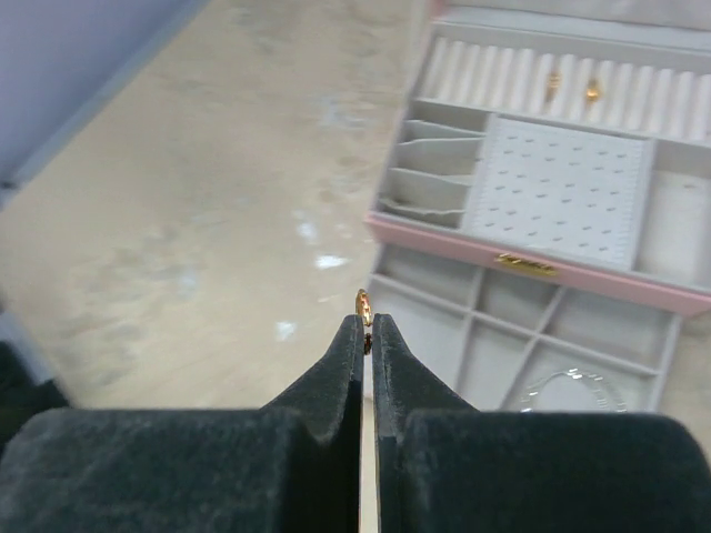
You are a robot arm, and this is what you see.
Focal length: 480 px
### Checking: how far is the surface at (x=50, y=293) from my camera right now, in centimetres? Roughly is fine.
48

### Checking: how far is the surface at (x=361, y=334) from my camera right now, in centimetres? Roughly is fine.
12

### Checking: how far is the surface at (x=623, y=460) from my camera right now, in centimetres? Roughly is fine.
3

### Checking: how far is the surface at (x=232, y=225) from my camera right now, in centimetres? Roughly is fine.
45

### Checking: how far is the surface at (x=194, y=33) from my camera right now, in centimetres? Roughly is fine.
53

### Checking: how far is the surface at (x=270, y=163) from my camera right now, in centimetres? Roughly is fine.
46

